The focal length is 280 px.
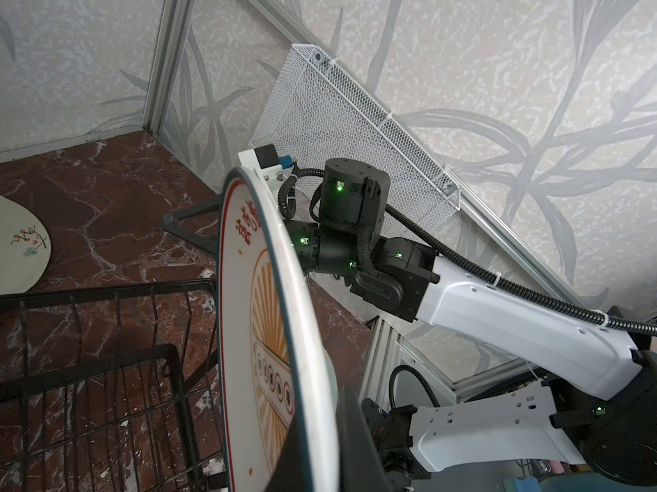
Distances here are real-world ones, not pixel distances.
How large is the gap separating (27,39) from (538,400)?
80.9cm

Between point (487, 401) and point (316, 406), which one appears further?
point (487, 401)

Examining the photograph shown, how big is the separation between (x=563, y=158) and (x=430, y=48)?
28.0cm

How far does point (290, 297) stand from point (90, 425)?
42.4cm

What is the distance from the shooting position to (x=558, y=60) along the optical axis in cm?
40.3

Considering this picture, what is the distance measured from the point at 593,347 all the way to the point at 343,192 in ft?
0.858

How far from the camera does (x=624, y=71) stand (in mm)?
386

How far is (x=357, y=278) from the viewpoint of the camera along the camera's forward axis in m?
0.291

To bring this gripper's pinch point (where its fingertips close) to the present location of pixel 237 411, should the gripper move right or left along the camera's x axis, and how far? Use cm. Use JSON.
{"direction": "left", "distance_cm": 6.8}

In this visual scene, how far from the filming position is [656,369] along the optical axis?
221 millimetres

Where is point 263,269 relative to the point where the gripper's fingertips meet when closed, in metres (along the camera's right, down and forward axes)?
(-0.038, -0.037, 0.062)

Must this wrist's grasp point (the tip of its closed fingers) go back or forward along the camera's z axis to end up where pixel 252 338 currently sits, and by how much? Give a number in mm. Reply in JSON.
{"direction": "forward", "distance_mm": 93}

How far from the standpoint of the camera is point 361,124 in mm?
518

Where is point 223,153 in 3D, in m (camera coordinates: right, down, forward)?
(-0.254, -0.211, 0.672)

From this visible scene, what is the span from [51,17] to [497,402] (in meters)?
0.795

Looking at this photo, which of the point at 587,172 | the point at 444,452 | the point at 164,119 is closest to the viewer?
the point at 444,452

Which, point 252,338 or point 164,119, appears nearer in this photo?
point 252,338

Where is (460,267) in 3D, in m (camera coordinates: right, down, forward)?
(0.143, 0.021, 0.296)

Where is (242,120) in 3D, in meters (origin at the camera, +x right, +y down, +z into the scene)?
(-0.190, -0.262, 0.616)

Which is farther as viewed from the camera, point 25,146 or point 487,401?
point 25,146

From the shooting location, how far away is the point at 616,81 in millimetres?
393

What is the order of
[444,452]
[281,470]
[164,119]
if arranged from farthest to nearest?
[164,119] → [444,452] → [281,470]

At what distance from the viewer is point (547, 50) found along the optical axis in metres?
0.402

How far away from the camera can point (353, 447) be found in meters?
0.066

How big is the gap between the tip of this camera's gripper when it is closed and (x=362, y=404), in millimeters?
535

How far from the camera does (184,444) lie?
370mm

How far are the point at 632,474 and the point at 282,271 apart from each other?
1.276ft
